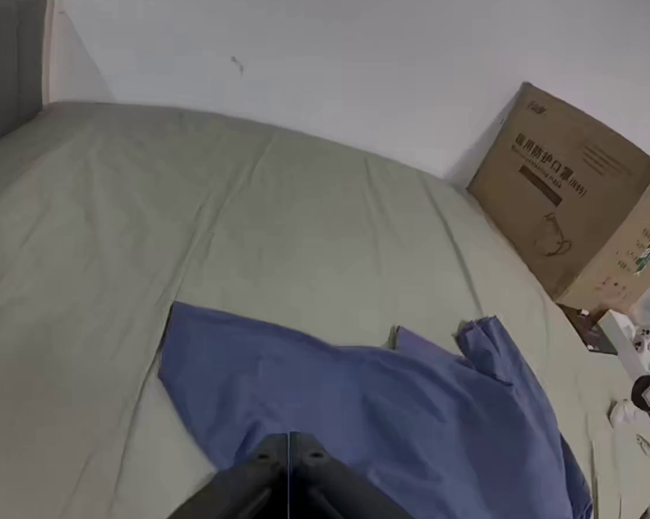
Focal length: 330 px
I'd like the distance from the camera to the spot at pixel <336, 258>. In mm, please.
Roughly 519 millimetres from the viewpoint.
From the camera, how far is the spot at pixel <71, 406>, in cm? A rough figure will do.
Around 21 centimetres.
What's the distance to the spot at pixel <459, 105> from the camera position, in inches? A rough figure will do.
I'd say 40 inches.
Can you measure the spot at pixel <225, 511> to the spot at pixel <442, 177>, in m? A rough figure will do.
Straight line: 1.30 metres.
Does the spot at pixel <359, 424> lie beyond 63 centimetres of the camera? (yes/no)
No
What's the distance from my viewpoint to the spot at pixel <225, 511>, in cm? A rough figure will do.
It's roughly 6 centimetres from the lens.
